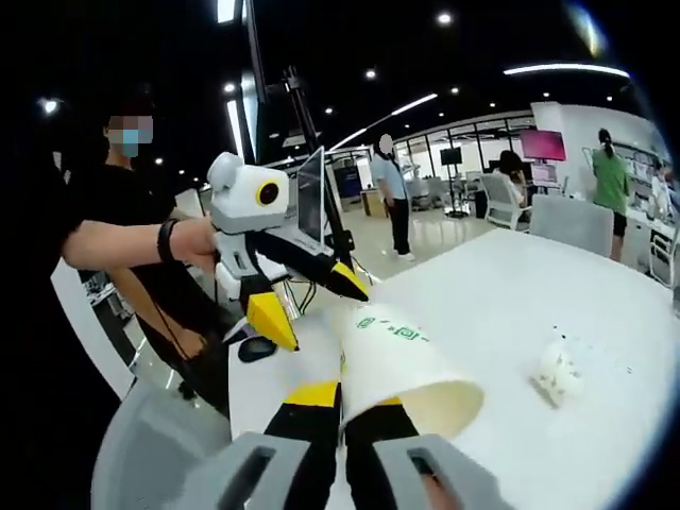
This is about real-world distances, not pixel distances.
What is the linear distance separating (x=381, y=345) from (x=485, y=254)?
0.762m

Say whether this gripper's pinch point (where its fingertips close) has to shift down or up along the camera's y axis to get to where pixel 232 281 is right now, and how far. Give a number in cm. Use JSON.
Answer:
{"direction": "up", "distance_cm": 4.8}

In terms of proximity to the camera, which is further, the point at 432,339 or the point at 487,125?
the point at 487,125

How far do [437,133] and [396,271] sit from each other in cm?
449.0

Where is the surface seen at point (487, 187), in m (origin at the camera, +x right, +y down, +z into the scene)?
(1.387, -0.809, 1.683)

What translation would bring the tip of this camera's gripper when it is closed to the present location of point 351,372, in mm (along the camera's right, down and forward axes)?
(-7, -12, -38)

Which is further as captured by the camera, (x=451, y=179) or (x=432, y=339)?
(x=451, y=179)

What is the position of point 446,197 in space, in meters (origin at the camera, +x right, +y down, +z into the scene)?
(2.467, -1.766, 4.606)

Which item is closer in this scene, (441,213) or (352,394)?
(352,394)

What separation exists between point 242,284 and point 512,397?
37.9 centimetres

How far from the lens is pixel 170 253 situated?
235mm

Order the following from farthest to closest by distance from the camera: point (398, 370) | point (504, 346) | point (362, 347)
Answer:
point (504, 346)
point (362, 347)
point (398, 370)

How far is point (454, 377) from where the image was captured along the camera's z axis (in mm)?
65

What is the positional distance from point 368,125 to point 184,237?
5.257 metres

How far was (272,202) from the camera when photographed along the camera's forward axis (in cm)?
20.6

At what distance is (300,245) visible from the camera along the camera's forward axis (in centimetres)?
23.6

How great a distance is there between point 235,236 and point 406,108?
4663mm

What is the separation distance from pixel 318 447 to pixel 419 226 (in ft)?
13.077

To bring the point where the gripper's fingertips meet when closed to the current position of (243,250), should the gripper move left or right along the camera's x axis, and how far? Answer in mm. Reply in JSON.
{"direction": "left", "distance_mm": 100}

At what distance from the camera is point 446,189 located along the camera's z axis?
15.017 ft

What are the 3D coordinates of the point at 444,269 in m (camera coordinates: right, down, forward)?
(0.320, -0.009, 0.642)

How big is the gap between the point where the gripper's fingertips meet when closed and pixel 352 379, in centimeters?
4.6

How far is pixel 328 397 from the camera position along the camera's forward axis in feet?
0.277

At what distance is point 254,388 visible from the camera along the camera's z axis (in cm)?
36.4

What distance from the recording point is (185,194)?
4083 millimetres

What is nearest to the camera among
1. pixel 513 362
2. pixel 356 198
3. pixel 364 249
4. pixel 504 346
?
pixel 513 362

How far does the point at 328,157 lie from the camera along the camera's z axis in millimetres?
5107
